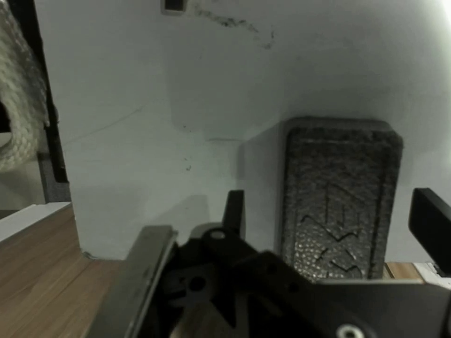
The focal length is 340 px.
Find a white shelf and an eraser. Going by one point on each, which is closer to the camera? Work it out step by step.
White shelf: pixel (119, 136), depth ≈ 18.5 cm
Eraser: pixel (340, 188), depth ≈ 16.2 cm
Compare the depths: 16.2 < 18.5
Closer: eraser
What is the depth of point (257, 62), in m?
0.169
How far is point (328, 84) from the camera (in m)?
0.170
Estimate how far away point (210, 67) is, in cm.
17.2
